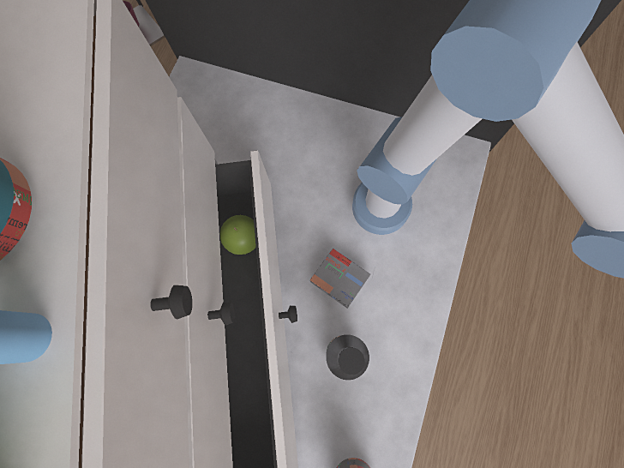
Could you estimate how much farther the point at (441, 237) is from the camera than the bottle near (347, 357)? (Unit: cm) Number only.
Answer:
26.8
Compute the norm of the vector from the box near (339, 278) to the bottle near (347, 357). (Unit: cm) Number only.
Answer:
23.6
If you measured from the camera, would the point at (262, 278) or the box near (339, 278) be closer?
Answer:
point at (262, 278)
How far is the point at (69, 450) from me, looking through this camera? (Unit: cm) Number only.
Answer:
21.6
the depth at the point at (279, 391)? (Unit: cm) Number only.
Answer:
51.2
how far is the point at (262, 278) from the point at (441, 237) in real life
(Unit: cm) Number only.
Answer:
35.3
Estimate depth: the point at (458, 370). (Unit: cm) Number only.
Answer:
134.6
